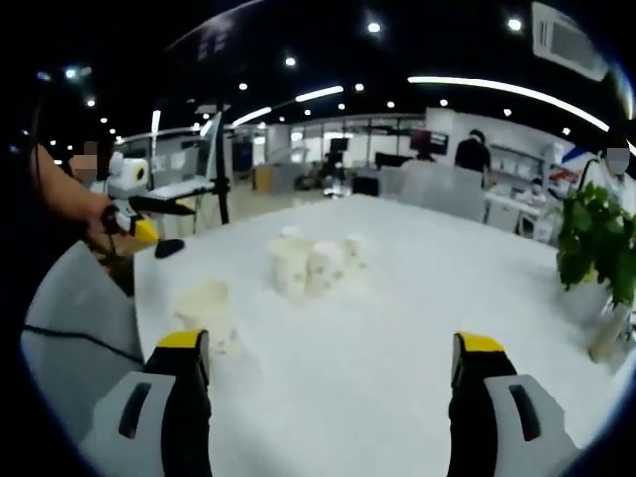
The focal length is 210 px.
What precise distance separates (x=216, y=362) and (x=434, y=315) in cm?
33.3

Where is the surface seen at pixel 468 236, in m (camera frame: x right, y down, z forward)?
(0.528, -0.020, 0.673)

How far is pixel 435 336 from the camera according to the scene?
0.853 ft

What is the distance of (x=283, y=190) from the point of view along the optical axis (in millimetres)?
5464

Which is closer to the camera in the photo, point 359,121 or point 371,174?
point 371,174

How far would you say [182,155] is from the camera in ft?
14.975

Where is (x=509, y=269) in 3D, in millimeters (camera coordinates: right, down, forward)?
(509, 80, 430)

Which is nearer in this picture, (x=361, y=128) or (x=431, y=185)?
(x=431, y=185)

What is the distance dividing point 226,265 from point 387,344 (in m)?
0.370

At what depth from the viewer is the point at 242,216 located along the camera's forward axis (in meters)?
3.592

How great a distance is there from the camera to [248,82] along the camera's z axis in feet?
10.638

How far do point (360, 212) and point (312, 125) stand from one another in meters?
5.612

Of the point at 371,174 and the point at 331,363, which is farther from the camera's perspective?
the point at 371,174

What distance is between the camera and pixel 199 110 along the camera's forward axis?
12.912 ft

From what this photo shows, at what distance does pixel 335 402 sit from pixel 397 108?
619.3 cm

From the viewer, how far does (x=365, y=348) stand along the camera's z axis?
0.250m

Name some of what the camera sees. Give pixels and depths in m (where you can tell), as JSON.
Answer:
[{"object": "table", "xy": [397, 398], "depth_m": 0.174}, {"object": "plant", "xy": [596, 238]}, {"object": "lone cup", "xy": [206, 308], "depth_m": 0.183}]

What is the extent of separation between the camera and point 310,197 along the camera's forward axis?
16.604 ft
